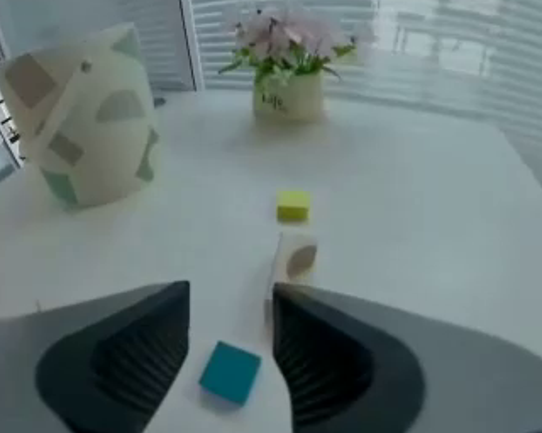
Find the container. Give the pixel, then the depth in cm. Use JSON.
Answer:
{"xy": [88, 137], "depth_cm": 21.2}

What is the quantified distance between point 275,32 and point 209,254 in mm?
289

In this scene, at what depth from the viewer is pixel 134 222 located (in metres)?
0.26

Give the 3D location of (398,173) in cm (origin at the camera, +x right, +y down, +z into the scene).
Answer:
(15.6, -4.8, 29.6)

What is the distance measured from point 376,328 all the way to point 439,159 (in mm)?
324

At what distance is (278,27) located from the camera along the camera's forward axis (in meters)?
0.28

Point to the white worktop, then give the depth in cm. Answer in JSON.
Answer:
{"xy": [437, 188], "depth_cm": 27.4}

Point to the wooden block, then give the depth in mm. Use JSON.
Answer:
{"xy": [295, 257], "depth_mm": 199}

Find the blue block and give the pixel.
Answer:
(229, 374)

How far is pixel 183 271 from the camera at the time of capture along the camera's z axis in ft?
0.71

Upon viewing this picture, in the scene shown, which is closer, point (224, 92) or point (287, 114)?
point (287, 114)

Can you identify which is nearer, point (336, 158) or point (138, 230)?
point (138, 230)

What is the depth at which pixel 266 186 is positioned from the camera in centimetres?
29.0

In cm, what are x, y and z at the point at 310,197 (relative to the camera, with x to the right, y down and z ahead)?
(4.3, -2.0, 27.6)

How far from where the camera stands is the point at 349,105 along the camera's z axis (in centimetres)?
44.1

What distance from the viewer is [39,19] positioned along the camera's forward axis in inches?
19.43

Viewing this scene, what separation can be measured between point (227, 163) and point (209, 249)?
0.446 feet

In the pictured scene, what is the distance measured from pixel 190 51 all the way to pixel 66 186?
1.405ft

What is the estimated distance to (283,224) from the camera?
251mm

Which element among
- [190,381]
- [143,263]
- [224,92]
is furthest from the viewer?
[224,92]

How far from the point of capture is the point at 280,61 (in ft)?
1.02
